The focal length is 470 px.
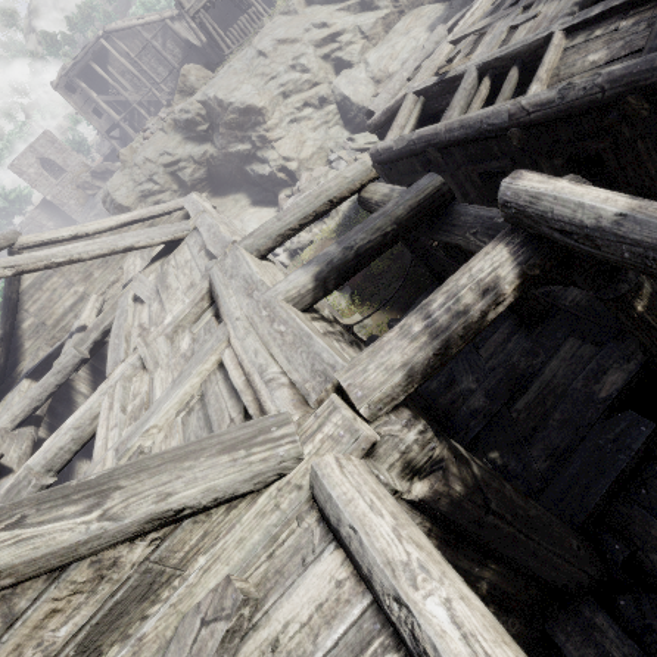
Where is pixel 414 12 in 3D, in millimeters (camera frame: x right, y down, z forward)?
(4418, -16119, 22847)

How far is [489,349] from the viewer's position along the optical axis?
666 cm

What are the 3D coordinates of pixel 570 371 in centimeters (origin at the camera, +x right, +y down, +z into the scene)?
(296, 52, 557)

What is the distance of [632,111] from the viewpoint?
6518 mm

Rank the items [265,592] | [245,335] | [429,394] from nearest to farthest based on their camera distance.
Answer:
[265,592] → [245,335] → [429,394]

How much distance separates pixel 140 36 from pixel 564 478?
5185 cm

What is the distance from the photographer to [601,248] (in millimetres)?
2678

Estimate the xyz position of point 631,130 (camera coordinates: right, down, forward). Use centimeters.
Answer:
(471, -309, 683)

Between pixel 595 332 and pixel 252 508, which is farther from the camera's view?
pixel 595 332

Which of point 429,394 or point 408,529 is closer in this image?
point 408,529

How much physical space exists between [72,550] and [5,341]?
14.8 m

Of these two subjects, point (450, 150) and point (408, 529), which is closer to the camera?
point (408, 529)

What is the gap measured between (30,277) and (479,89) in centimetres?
1375

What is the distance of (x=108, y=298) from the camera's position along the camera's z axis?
1550cm

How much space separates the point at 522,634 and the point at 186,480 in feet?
10.9

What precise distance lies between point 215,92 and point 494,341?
788 inches

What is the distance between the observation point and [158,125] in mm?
25339

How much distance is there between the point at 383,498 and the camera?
275cm

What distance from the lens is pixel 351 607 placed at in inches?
101

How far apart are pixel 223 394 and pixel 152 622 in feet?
6.69

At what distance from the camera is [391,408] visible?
10.7ft

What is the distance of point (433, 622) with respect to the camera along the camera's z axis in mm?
2164

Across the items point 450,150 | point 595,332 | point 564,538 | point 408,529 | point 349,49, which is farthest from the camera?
point 349,49
